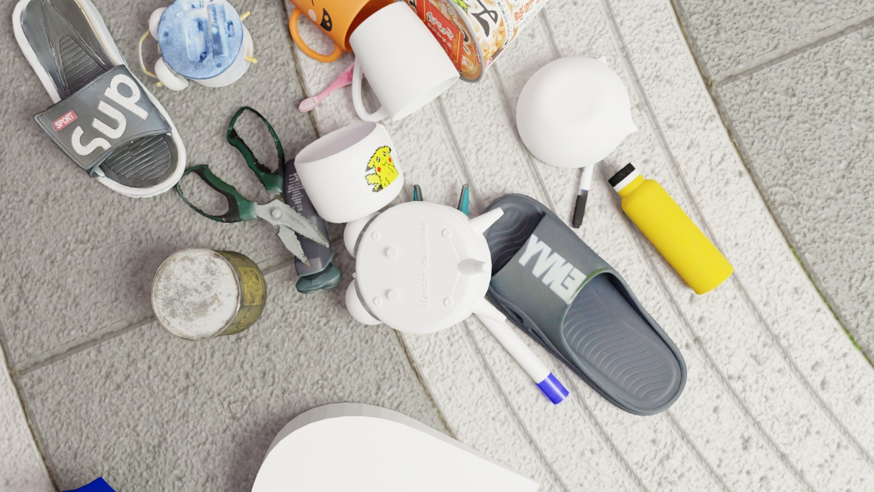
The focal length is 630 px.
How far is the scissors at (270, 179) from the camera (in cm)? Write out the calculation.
Edge pixels: (193, 166), (309, 267)
Actual span across the line of sight ≈ 15.7 cm
Apparent span = √((309 − 193)² + (267 − 166)²) = 154 px
Depth = focal length × actual span / apparent span = 630 × 15.7 / 154 = 64.2 cm
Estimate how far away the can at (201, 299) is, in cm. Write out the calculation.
Edge pixels: (150, 295), (266, 295)
Actual span across the line of sight ≈ 11.7 cm
Apparent span = 266 − 150 = 116 px
Depth = focal length × actual span / apparent span = 630 × 11.7 / 116 = 63.5 cm
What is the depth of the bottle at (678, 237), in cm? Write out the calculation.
Edge pixels: (618, 170), (720, 285)
Actual span across the line of sight ≈ 15.2 cm
Apparent span = √((720 − 618)² + (285 − 170)²) = 154 px
Depth = focal length × actual span / apparent span = 630 × 15.2 / 154 = 62.2 cm
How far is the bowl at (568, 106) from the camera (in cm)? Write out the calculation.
Edge pixels: (516, 127), (637, 128)
Actual span across the line of sight ≈ 12.0 cm
Apparent span = √((637 − 516)² + (128 − 127)²) = 121 px
Depth = focal length × actual span / apparent span = 630 × 12.0 / 121 = 62.5 cm
